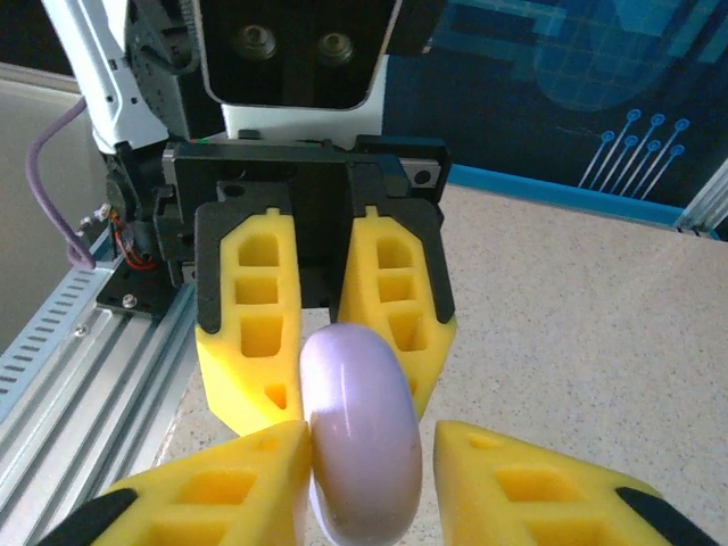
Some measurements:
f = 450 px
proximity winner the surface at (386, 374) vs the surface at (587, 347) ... The surface at (386, 374)
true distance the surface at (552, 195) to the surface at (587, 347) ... 12.7 inches
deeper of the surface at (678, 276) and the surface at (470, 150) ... The surface at (470, 150)
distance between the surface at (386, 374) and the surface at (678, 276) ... 27.0 inches
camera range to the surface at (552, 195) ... 29.1 inches
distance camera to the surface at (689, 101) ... 25.0 inches
